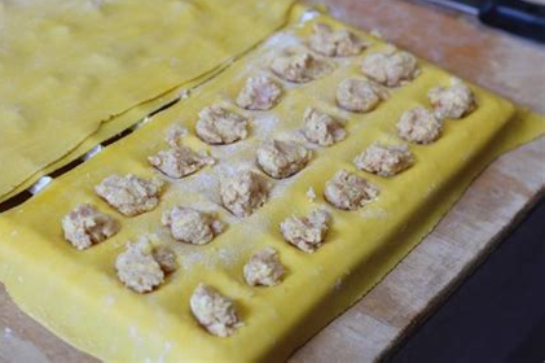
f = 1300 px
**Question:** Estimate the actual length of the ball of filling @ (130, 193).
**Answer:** 2.4 cm.

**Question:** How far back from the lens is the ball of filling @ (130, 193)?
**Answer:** Estimated at 49.8 cm.

